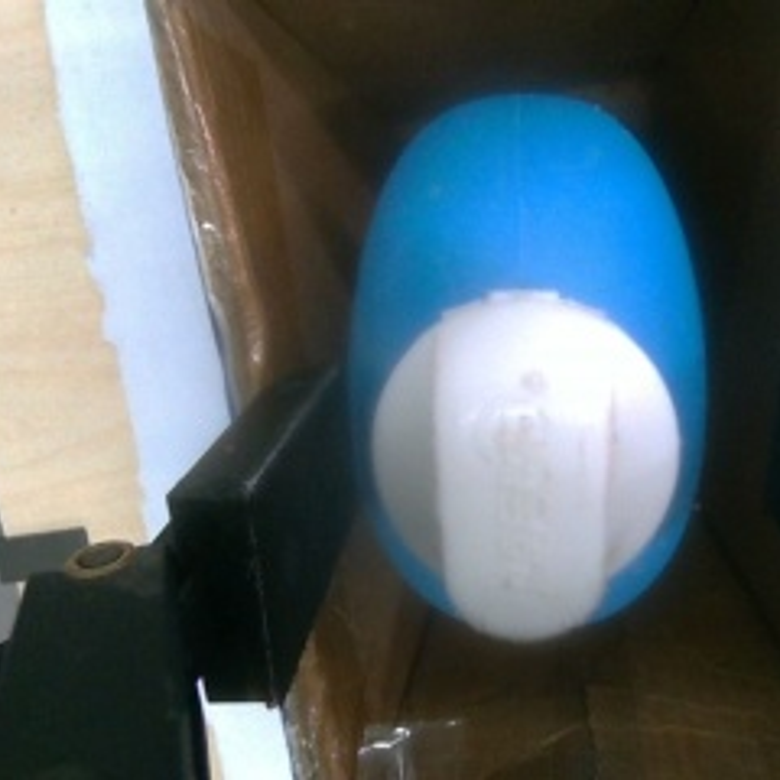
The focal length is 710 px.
To fit around the white cap, the fingers should spread 31 mm.
Comparing the box with the white cap, the object at greater depth is the box.
Measured in 3D, the distance from the white cap @ (x=524, y=453) to the box @ (x=719, y=687) is 107 mm.
